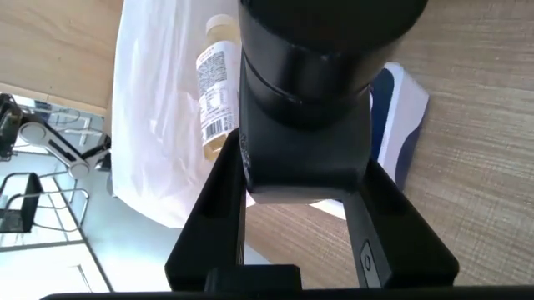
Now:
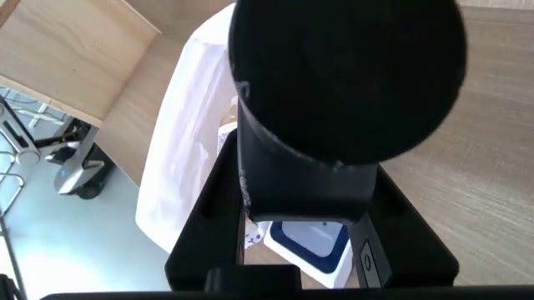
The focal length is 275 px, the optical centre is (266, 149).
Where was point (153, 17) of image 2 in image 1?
out of view
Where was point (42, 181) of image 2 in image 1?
[101, 190]
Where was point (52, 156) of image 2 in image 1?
[100, 164]
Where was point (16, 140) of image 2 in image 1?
[64, 156]
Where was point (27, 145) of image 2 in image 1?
[74, 159]
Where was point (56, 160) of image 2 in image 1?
[104, 168]
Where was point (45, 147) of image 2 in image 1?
[91, 157]
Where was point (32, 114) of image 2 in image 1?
[78, 131]
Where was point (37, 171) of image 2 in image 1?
[96, 182]
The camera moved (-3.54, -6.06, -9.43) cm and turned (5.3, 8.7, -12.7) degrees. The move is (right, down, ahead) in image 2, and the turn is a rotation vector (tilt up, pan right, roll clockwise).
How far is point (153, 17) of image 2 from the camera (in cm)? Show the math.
In image 1: out of view, so can't triangulate
Depth by eye ≈ 66.6 cm
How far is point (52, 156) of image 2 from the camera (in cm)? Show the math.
In image 1: (100, 164)
Lens distortion: small
Without the rotation = (100, 164) rotated by (-5.3, -8.7, 12.7) degrees = (34, 146)
Parallax in x = 34 - 52 = -18 px
Pixels from centre = 34 - 266 = -232 px
Depth = (focal length · move right - pixels from centre · move ahead) / parallax = (275 · (-3.54) - (-232) · (-9.43)) / (-18) = (-973.5 - 2187.76) / (-18) = -3161.26 / (-18) = 175.6 cm
